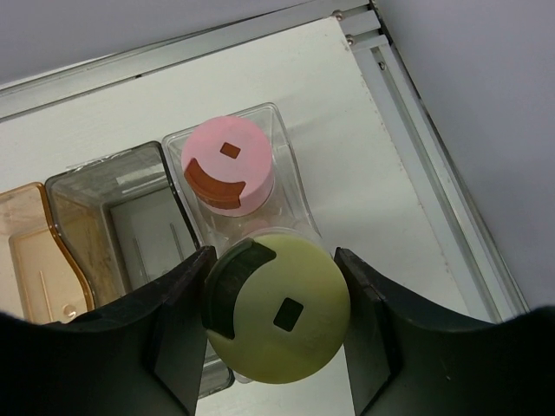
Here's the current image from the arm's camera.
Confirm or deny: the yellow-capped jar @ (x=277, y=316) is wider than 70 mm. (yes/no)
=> No
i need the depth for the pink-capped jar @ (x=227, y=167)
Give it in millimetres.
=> ~171 mm
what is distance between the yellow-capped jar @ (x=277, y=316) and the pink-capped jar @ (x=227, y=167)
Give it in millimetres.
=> ~88 mm
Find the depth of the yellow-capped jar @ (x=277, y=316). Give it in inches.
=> ~4.2 in
